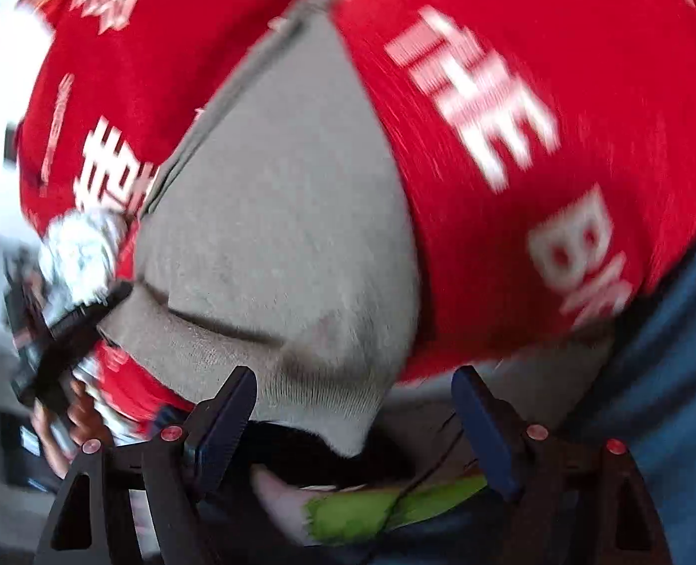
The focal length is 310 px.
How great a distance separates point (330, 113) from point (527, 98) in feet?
0.331

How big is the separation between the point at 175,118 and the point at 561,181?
673 millimetres

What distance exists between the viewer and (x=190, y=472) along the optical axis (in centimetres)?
6.2

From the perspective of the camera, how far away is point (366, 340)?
0.137m

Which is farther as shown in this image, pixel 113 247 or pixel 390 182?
pixel 113 247

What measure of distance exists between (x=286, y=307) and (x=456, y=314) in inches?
3.40

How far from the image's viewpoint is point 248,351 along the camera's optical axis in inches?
6.45

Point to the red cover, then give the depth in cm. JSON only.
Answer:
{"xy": [534, 150], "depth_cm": 9.5}

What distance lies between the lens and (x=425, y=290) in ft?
0.446

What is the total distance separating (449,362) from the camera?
0.155 metres

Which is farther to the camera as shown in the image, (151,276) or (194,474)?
(151,276)

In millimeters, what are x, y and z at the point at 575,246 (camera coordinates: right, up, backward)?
(95, 16, -102)

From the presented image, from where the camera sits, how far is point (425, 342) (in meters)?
0.148

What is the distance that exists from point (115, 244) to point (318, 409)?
793 millimetres

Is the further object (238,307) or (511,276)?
(238,307)

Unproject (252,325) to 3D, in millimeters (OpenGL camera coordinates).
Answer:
(-56, -25, -174)

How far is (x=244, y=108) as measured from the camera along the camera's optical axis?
0.236 meters

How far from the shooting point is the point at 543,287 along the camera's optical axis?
0.116 metres
